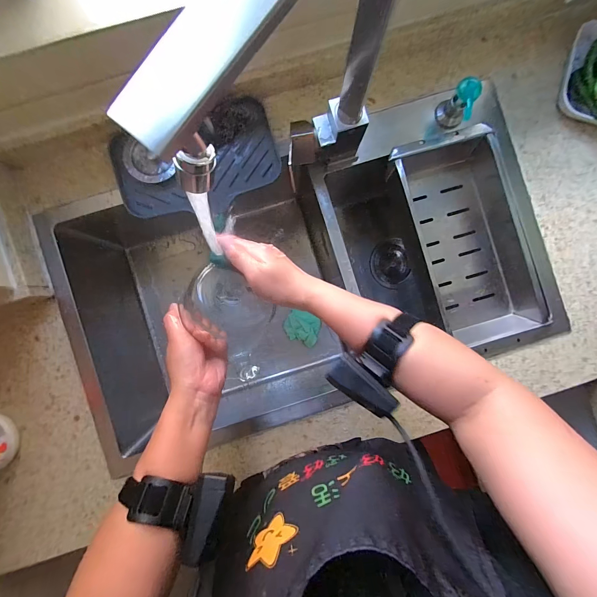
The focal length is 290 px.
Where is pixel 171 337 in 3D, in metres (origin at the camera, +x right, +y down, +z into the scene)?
(-0.149, 0.046, 0.345)

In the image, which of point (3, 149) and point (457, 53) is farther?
point (457, 53)

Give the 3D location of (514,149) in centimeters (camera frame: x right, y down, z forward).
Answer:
(35.0, -24.2, 47.7)

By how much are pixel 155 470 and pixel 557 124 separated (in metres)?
0.74

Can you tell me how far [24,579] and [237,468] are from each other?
429 mm

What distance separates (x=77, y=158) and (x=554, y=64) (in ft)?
2.54

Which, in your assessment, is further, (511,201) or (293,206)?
(293,206)

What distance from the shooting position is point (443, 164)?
0.52m

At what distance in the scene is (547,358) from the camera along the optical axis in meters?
0.47

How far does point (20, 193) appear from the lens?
0.43 metres

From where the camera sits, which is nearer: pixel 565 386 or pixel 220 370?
pixel 220 370

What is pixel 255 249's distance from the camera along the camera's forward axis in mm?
341

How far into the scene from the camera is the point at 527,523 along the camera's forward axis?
183 mm

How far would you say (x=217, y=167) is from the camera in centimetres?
44.7

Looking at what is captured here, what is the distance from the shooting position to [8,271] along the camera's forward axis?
39.7 centimetres

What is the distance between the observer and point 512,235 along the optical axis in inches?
18.63

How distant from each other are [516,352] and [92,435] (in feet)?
2.19

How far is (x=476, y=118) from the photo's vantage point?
484 millimetres

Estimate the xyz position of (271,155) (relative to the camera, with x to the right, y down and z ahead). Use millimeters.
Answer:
(-42, -221, 454)

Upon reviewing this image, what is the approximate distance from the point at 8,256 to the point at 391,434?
0.60m

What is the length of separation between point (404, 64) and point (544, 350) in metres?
0.51

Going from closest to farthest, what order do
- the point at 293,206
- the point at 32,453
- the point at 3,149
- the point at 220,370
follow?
the point at 220,370 → the point at 3,149 → the point at 32,453 → the point at 293,206

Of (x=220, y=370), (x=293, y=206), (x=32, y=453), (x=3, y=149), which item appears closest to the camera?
(x=220, y=370)
